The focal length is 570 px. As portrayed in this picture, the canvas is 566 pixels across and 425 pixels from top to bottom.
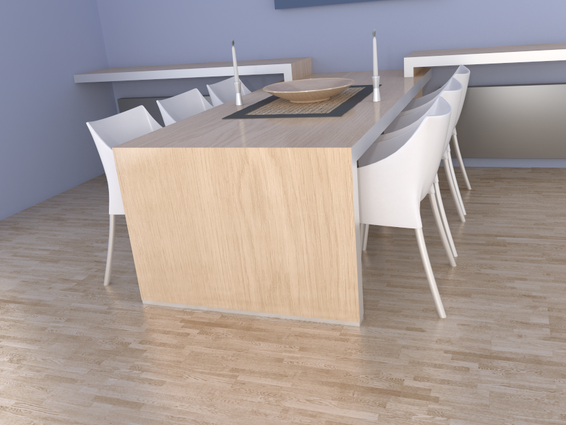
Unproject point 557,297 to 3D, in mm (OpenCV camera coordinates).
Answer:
(1119, 347, 2317)

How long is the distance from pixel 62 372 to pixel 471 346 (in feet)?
4.92

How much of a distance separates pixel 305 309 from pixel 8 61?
2945 millimetres

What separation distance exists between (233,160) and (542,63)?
8.61ft

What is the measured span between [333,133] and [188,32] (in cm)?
279

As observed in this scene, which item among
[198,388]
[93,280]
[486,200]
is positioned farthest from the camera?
[486,200]

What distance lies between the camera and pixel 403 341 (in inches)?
83.5

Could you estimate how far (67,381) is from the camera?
2.08m

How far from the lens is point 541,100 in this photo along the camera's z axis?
3.80 meters

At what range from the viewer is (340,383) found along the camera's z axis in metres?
1.92

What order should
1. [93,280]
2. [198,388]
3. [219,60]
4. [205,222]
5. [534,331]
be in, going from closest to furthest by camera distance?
[198,388], [534,331], [205,222], [93,280], [219,60]

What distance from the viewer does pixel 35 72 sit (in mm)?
4218

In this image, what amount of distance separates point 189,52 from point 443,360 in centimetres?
348

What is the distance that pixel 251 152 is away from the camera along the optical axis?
2.15 meters

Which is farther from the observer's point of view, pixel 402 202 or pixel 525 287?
pixel 525 287

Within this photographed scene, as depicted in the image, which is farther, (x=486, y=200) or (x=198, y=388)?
(x=486, y=200)

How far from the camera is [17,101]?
4066 mm

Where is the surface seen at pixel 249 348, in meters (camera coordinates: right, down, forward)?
(-0.13, 0.51, 2.17)

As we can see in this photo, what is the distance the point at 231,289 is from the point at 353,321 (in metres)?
0.52

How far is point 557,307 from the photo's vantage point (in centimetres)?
224

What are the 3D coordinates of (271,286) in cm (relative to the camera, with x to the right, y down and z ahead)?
(-4, 30, 232)

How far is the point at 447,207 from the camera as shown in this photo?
342 centimetres

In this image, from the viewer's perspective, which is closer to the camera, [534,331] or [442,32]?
[534,331]
